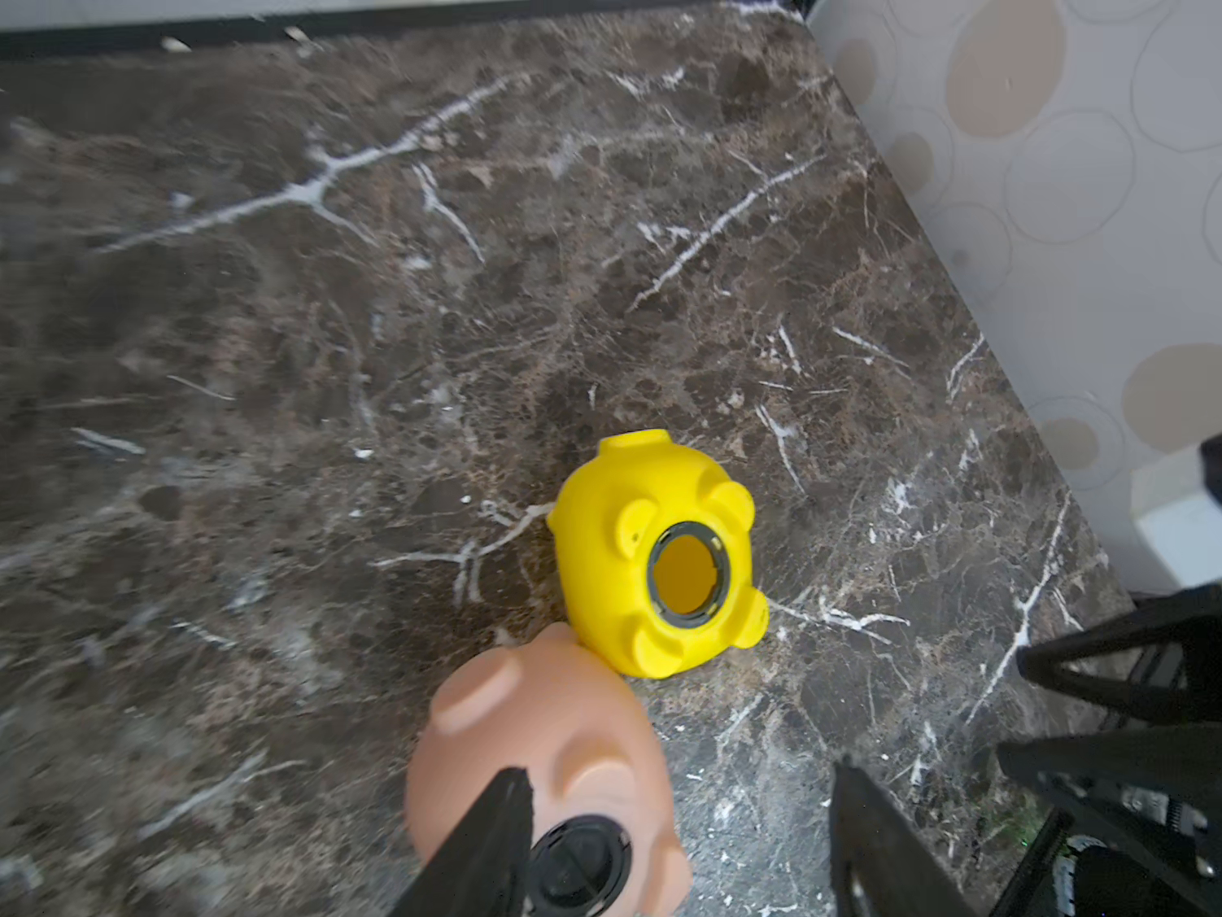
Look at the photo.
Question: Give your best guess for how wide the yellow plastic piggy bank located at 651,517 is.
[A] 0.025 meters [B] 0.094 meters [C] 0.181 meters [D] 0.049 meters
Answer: B

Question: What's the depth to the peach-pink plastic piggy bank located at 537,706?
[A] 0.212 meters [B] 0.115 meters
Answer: A

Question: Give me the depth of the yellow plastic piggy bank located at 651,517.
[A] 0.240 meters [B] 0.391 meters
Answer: A

